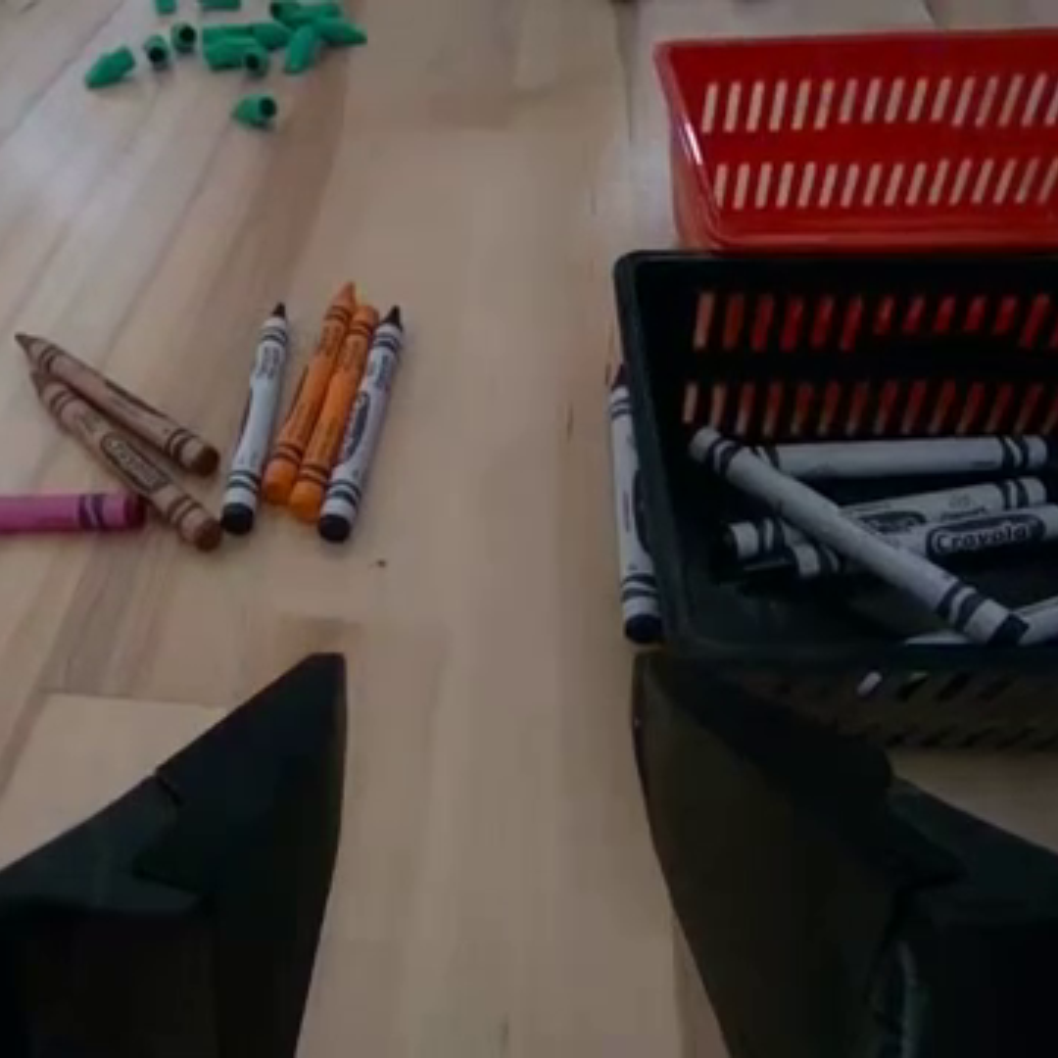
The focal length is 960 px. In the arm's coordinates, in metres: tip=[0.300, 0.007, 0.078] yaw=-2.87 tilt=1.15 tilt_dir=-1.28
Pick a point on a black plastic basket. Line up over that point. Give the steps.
Black plastic basket: at (944, 351)
Going straight down, the gripper lands at: (501, 982)
Offset right in the picture: about 0.113 m
Offset up in the picture: about 0.127 m
Picture right, in the arm's axes = (cos(yaw), sin(yaw)) = (cos(-2.87), sin(-2.87)) = (-0.963, -0.268)
Picture up, in the arm's axes = (-sin(yaw), cos(yaw)) = (0.268, -0.963)
Move = offset right * picture right + offset up * picture up = 0.113 * (-0.963, -0.268) + 0.127 * (0.268, -0.963) = (-0.075, -0.153) m
Target = tip + move = (0.300, 0.007) + (-0.075, -0.153) = (0.225, -0.146) m
Length of the move = sqrt((-0.075)^2 + (-0.153)^2) = 0.170 m
Lined up before moving (within 0.02 m)? 0.170 >= 0.02, so no
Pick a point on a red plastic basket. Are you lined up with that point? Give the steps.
Red plastic basket: at (944, 133)
Going straight down, the gripper lands at: (501, 982)
Offset right in the picture: about 0.152 m
Offset up in the picture: about 0.234 m
Picture right, in the arm's axes = (cos(yaw), sin(yaw)) = (cos(-2.87), sin(-2.87)) = (-0.963, -0.268)
Picture up, in the arm's axes = (-sin(yaw), cos(yaw)) = (0.268, -0.963)
Move = offset right * picture right + offset up * picture up = 0.152 * (-0.963, -0.268) + 0.234 * (0.268, -0.963) = (-0.084, -0.266) m
Target = tip + move = (0.300, 0.007) + (-0.084, -0.266) = (0.216, -0.259) m
Length of the move = sqrt((-0.084)^2 + (-0.266)^2) = 0.279 m
Lined up (within 0.02 m)? 0.279 >= 0.02, so no
